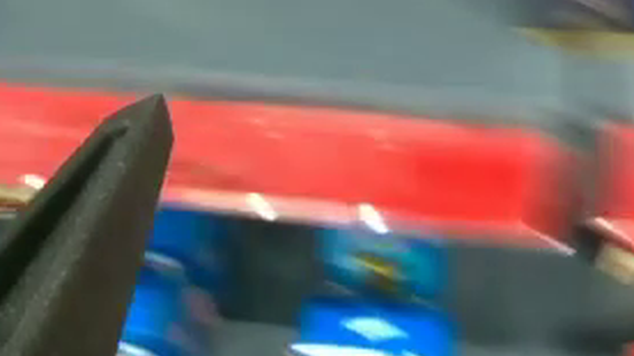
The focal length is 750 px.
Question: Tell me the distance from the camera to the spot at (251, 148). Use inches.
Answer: 10.1 in.

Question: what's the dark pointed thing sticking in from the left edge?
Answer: a gripper finger

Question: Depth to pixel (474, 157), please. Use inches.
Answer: 9.5 in.

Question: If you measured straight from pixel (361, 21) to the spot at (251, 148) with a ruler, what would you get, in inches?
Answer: 2.5 in.

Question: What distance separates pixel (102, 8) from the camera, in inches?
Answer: 11.4 in.

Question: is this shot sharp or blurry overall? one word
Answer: blurry

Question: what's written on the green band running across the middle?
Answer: The band across the middle is red, not green, and no writing is readable on it.

